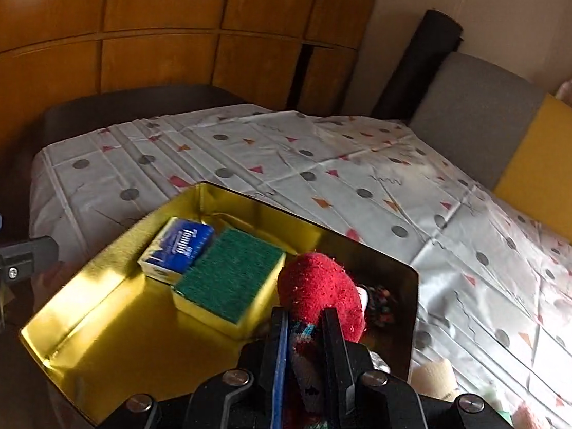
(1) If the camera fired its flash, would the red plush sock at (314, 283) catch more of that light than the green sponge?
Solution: Yes
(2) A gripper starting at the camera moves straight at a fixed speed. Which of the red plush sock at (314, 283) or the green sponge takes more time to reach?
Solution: The green sponge
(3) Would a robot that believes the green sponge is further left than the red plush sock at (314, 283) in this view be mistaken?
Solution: No
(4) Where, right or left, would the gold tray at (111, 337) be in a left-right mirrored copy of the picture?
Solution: Right
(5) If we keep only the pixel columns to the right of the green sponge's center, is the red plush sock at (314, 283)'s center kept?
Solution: Yes
